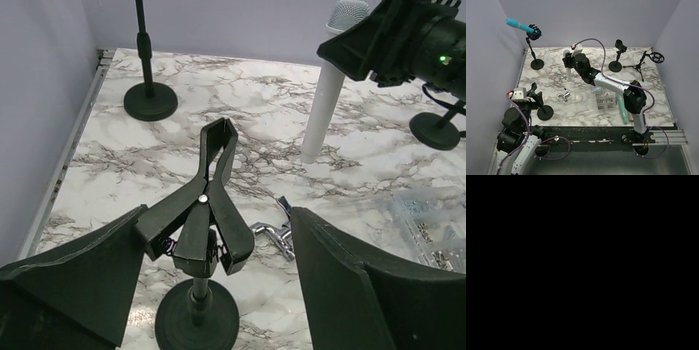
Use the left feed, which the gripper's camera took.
How far does the empty clip at <208, 204> sit to either side of the jaws? I need it in centimeters.
It comes to 0.6 centimetres to the left.
